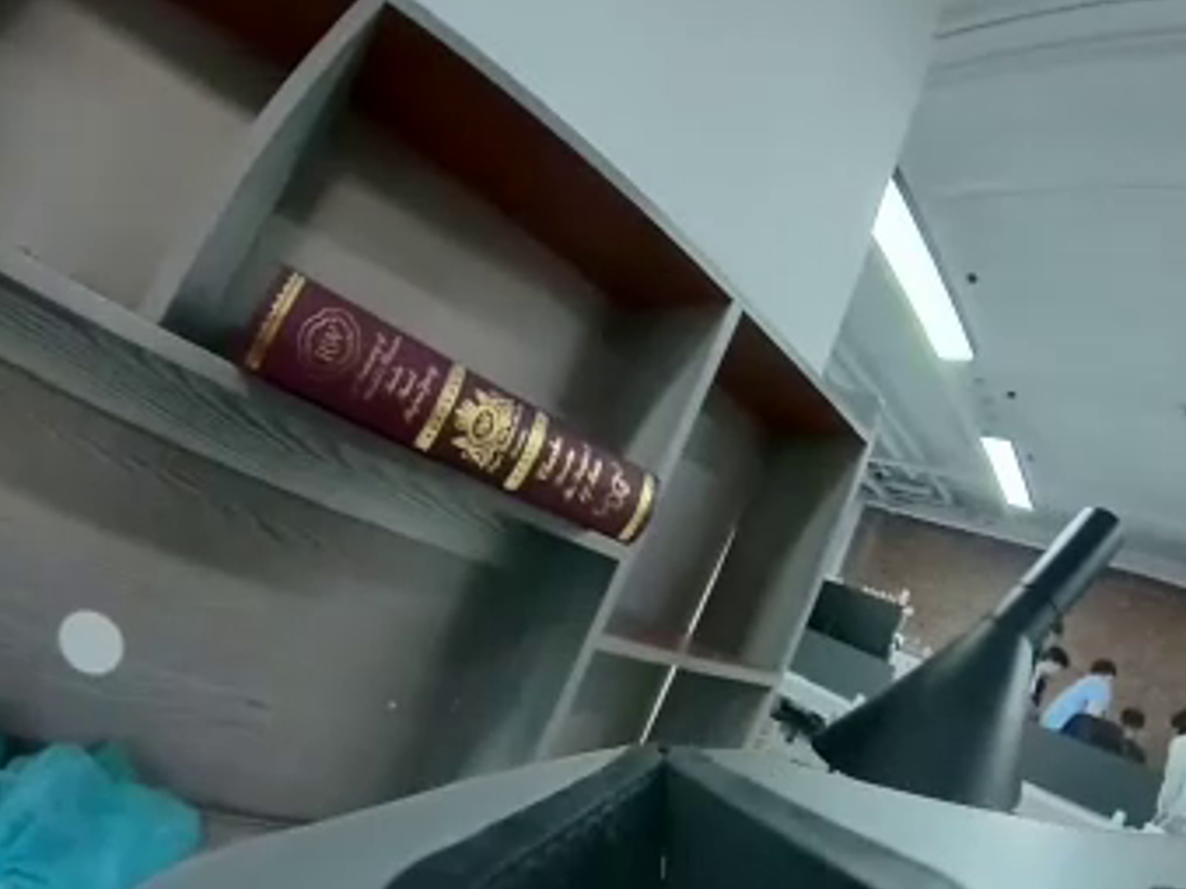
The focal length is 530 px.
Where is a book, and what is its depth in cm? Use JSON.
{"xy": [313, 337], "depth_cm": 18.0}
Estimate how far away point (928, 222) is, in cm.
203.4
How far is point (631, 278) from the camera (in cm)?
41.3
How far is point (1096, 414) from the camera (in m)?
2.575
